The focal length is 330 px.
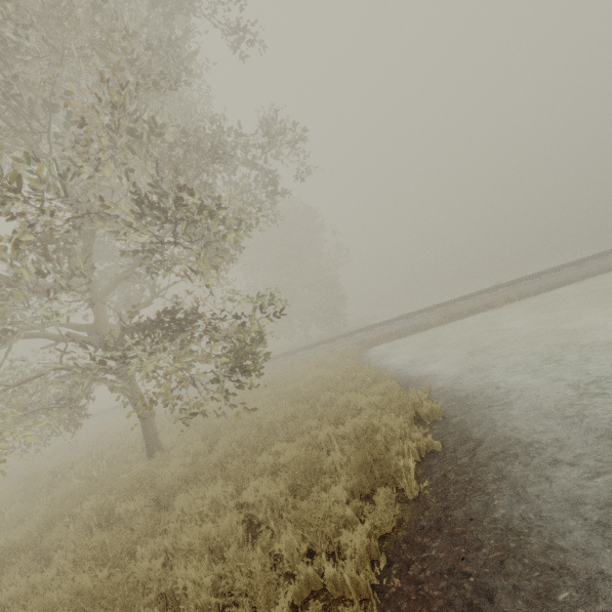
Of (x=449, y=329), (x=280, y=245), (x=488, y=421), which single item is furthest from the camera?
(x=280, y=245)

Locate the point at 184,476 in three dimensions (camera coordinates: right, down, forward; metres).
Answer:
(-2.47, 3.44, 6.70)

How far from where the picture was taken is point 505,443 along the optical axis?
5142 millimetres

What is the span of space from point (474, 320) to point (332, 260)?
708 inches

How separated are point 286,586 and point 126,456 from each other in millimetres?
8541

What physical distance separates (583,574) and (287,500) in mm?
3535

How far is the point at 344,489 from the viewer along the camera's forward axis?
15.7 feet

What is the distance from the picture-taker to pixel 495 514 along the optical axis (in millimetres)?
3794

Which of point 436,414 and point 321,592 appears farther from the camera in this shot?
point 436,414

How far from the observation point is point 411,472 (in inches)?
179

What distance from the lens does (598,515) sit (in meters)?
3.37

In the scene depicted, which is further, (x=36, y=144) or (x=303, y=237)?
(x=303, y=237)

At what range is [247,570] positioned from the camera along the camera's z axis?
3.47m

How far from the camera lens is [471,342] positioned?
13186mm

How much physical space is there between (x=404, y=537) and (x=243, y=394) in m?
11.4

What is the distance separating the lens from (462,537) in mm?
3604

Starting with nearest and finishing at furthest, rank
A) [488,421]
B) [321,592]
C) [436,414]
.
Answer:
[321,592] < [488,421] < [436,414]

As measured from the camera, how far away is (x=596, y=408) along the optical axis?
212 inches

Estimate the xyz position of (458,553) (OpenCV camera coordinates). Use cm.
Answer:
(159, 256, 342)

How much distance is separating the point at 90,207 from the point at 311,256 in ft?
81.6

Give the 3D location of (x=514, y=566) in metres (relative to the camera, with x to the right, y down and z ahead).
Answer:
(1.96, 2.45, 3.10)

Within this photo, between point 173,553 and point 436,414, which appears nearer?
point 173,553
